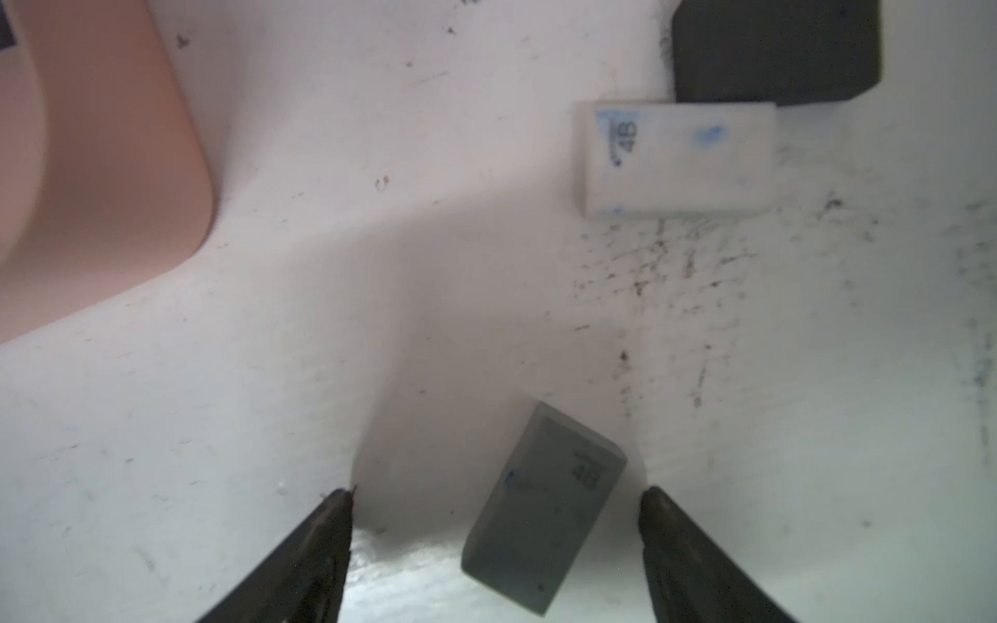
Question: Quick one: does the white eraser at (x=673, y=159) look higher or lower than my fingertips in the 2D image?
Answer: higher

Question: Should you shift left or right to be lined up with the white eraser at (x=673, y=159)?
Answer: right

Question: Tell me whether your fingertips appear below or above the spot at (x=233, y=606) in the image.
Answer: above

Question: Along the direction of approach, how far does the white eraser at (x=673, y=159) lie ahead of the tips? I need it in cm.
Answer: 2.9 cm

